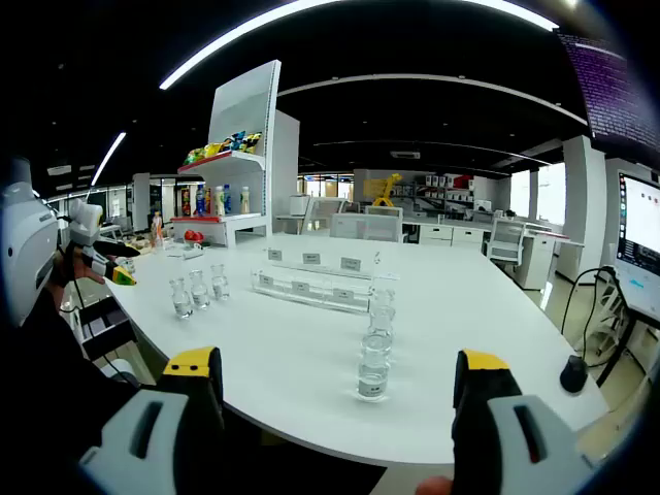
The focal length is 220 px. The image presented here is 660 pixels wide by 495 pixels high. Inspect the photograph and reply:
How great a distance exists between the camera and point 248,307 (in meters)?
0.49

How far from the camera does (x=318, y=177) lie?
18.532ft

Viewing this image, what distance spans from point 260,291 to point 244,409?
40.1cm

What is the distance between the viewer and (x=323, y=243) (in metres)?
1.24

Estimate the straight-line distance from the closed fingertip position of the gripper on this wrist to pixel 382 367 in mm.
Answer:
152

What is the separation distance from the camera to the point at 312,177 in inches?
223.37

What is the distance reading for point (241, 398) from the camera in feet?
0.75

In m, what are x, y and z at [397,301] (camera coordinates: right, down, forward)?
(0.154, 0.140, 0.547)

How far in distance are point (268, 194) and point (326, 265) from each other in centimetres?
101.1

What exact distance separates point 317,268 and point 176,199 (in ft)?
26.31

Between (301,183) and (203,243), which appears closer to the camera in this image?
(203,243)

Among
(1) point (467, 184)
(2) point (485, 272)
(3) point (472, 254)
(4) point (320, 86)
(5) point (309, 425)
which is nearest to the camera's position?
(5) point (309, 425)

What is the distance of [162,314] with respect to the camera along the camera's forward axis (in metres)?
0.40

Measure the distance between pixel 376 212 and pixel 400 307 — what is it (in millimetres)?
2080

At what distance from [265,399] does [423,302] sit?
0.45 m

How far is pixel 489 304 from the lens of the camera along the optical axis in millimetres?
487

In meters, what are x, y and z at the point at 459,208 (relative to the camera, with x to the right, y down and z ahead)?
(3.334, -1.101, 5.321)

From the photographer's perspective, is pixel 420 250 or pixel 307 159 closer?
pixel 420 250

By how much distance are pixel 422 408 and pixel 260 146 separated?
5.004ft

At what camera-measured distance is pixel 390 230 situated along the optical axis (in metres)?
1.35

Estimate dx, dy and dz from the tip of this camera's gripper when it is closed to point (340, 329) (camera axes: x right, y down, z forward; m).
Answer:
(-0.008, 0.110, 0.297)

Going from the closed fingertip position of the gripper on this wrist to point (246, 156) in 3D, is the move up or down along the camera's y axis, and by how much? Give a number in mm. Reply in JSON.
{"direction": "up", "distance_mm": 605}

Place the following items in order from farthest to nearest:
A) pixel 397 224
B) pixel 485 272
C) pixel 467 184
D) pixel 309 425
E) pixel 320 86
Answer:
pixel 467 184 > pixel 320 86 > pixel 397 224 > pixel 485 272 > pixel 309 425

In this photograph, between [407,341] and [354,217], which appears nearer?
[407,341]

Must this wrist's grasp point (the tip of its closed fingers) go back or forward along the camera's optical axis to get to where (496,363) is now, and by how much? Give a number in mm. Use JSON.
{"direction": "back", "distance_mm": 56}

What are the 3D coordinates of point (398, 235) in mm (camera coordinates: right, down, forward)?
(374, -81, 1336)

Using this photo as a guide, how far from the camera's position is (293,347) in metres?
0.36
